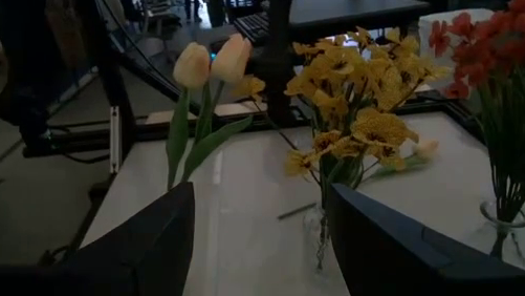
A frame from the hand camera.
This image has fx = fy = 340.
Is the long leaf seen at (213,141) sitting left or right of the fingertips?
Answer: left
Is the peach tulip seen at (230,63) sitting left or right of the fingertips?
Answer: left
End effector frame, image vertical: up or down toward the peach tulip seen at (230,63)?
Answer: up
Along the gripper's pointing direction, would the long leaf seen at (213,141) lie beyond a 6 in advance?
Answer: yes
Along the line the hand is pointing, how far ahead of the fingertips does the peach tulip seen at (230,63) lie (inches)? Just the number.
Answer: 8
